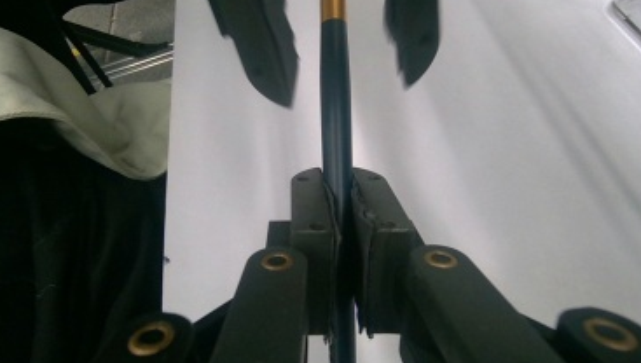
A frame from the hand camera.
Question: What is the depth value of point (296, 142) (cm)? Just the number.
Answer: 17.6

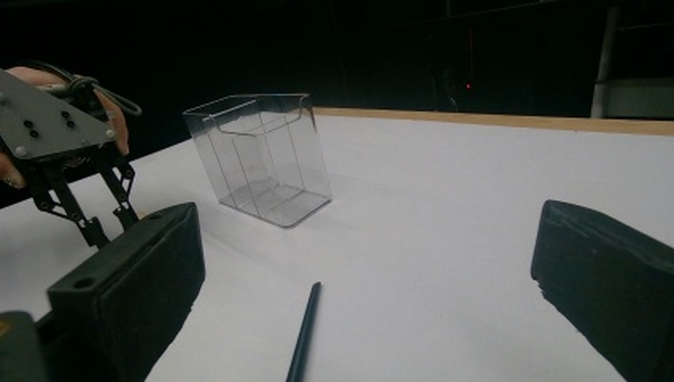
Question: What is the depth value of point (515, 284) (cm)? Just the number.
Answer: 19.9

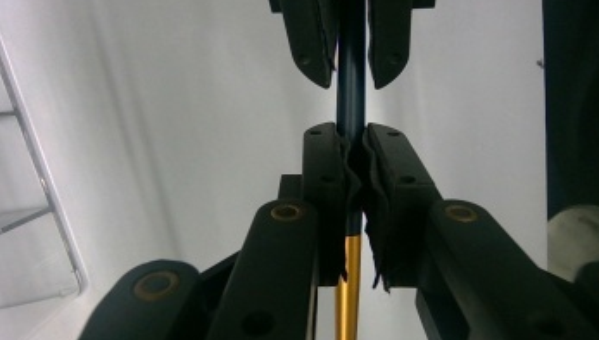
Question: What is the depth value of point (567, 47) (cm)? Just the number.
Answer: 20.2

